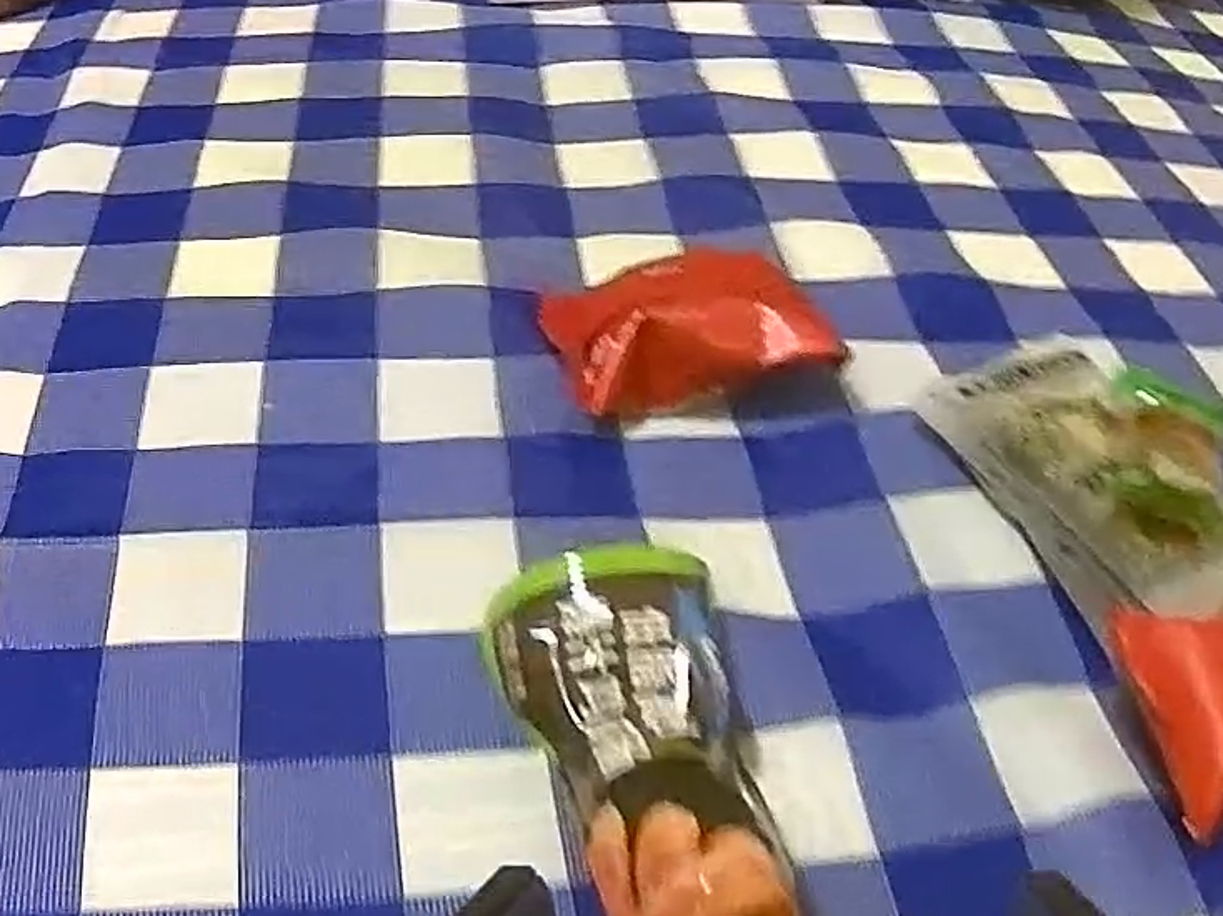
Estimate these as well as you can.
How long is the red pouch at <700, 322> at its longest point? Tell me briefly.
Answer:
It measures roughly 58 mm.
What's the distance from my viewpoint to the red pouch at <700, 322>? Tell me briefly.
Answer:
It's about 276 mm away.
